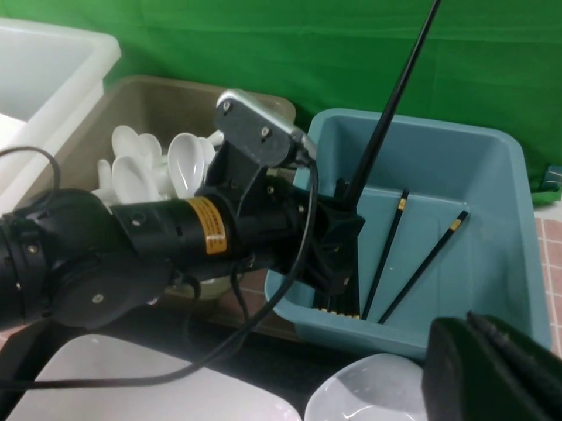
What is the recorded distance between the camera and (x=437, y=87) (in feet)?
1.886

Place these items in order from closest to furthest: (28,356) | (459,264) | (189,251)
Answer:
(189,251) → (28,356) → (459,264)

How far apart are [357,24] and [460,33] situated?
3.94 inches

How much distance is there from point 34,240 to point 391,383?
1.083 feet

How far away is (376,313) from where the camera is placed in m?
0.538

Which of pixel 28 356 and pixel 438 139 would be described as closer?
pixel 28 356

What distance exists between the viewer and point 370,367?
0.470 metres

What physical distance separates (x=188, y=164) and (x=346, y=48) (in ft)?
0.678

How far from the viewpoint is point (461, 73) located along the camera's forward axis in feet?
1.831

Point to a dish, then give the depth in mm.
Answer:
(371, 388), 470 mm

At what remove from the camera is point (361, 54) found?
0.567 metres

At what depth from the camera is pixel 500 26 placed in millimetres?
515

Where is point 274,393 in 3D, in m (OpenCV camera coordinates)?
(-0.006, 0.163, 0.468)

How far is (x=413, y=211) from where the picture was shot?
63.9 centimetres

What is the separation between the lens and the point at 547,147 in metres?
0.596

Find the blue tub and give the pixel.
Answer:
(494, 245)

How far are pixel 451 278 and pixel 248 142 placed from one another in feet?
1.074

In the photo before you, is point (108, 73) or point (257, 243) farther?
point (108, 73)

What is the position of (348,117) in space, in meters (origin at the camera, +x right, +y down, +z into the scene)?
(0.076, -0.104, 0.601)
